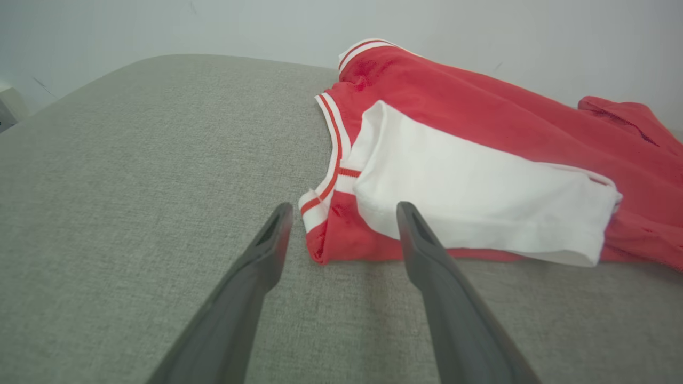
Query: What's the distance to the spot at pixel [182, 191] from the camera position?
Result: 16.2 cm
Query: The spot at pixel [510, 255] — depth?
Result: 14.8 cm
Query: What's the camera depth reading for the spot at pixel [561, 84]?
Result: 52.3 cm
